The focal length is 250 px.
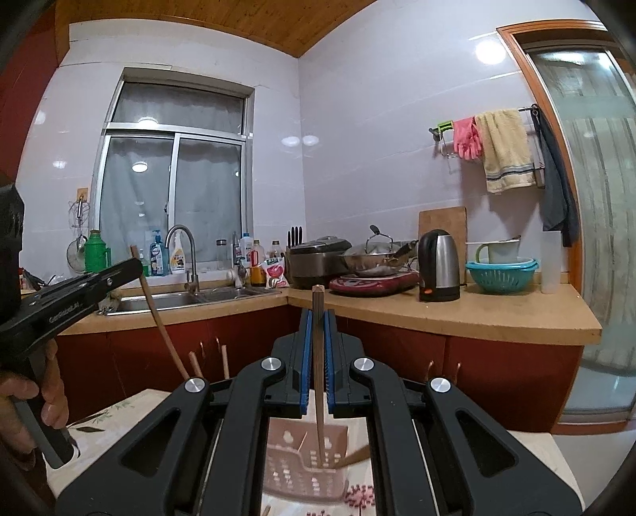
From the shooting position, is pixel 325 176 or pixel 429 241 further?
pixel 325 176

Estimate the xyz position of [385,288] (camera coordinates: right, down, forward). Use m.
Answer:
(0.251, 0.122, 0.893)

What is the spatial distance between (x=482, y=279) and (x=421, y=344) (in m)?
0.36

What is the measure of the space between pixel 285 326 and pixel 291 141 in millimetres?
1450

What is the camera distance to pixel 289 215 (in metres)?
1.79

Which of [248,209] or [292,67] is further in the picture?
[292,67]

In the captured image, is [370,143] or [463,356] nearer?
[463,356]

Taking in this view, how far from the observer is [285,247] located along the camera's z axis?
4.874ft

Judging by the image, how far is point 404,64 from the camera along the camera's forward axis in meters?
1.07

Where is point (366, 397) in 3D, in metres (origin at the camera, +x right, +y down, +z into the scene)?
(0.015, 0.046, 0.069)

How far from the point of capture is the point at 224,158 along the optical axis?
1.68 metres

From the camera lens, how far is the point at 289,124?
1.81m

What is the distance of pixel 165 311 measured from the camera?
75.6 cm

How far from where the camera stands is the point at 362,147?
55.68 inches

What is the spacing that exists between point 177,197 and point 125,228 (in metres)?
0.42

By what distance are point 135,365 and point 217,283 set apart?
79.7 centimetres

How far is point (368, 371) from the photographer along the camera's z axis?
7.5cm
